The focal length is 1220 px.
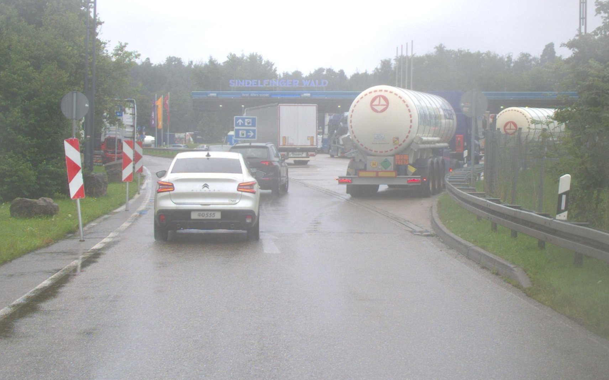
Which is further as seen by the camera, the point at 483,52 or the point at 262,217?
the point at 483,52

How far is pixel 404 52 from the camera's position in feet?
115

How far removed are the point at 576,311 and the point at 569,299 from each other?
1.88 ft

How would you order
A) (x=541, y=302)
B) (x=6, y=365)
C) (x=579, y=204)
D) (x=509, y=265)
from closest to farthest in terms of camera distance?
(x=6, y=365) → (x=541, y=302) → (x=579, y=204) → (x=509, y=265)

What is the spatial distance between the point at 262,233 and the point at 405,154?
1583 cm

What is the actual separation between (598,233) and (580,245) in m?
0.29

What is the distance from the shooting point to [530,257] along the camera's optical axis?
1611cm

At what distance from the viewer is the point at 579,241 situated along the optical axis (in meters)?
14.6

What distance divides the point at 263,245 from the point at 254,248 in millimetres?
488

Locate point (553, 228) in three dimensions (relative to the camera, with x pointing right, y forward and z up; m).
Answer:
(3.05, 14.97, -0.47)

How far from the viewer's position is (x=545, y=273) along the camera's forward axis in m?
14.6

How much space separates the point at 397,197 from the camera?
35055 mm

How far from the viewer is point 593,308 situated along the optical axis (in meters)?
12.3

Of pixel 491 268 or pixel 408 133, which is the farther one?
pixel 408 133

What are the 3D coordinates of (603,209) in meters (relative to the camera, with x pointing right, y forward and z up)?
(3.70, 15.14, -0.23)

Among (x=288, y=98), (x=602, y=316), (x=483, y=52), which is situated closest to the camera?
(x=602, y=316)

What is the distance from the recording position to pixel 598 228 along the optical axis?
14619 mm

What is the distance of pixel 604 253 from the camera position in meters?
14.5

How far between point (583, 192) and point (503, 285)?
211 centimetres

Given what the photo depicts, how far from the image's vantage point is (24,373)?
9.42m

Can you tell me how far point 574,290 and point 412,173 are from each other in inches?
854

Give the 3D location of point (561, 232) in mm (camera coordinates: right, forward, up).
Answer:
(3111, 14799, -516)

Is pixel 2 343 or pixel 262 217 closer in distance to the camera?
pixel 2 343
